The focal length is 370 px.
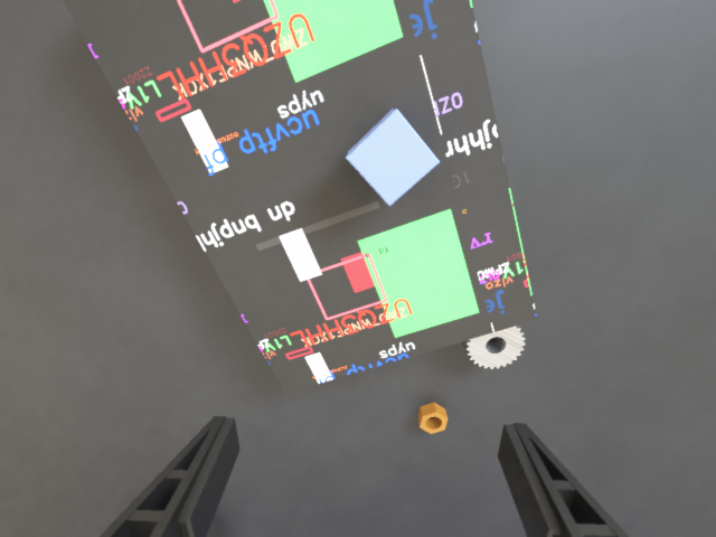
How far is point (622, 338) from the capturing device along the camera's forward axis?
25.6 cm

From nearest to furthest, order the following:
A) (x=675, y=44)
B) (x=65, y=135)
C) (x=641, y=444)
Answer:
1. (x=675, y=44)
2. (x=65, y=135)
3. (x=641, y=444)

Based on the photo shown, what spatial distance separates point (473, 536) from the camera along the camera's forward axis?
34.4cm

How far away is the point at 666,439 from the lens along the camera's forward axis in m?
0.293

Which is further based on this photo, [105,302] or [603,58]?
[105,302]

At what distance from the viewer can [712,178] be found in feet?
0.698

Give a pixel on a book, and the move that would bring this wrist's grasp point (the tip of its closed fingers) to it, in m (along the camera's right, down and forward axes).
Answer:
(286, 181), offset (-0.038, -0.082, 0.099)

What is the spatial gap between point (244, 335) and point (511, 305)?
177 mm

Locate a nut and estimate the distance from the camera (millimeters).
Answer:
(433,422), 284 millimeters

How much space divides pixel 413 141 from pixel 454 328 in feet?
0.378

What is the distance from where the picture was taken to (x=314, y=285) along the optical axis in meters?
0.207

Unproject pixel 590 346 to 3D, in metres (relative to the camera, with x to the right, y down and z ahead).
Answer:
(0.164, 0.055, 0.259)

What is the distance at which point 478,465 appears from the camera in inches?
12.11

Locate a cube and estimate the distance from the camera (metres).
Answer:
(392, 157), 0.152 metres

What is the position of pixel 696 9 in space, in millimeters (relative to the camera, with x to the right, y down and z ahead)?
(167, -128, 181)

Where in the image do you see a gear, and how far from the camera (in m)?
(496, 347), 0.242 m

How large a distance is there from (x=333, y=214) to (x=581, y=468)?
0.993 ft

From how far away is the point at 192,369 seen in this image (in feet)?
0.892

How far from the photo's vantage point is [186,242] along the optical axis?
232mm

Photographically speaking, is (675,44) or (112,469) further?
(112,469)

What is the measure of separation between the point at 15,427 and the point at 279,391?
0.222m
